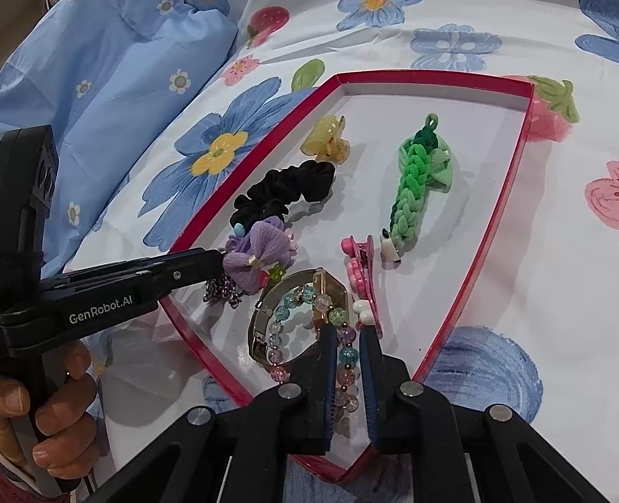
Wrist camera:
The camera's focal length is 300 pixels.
**How much extra depth does the surface at (x=556, y=55) have over the surface at (x=354, y=502)? (in centimetres)**
Around 7.8 centimetres.

**Say how far the surface at (x=305, y=173) is from the surface at (x=361, y=447). (in centimetres)**
Around 17.5 centimetres.

**Can you measure the surface at (x=425, y=335) to the surface at (x=354, y=502)? (in centimetres)**
Around 8.6 centimetres.

**What's the range from the camera to the surface at (x=541, y=377)? (in centimetres)**
Around 8.8 centimetres.

**distance from camera to the surface at (x=305, y=173)? (in centimetres)**
Around 20.6 centimetres.

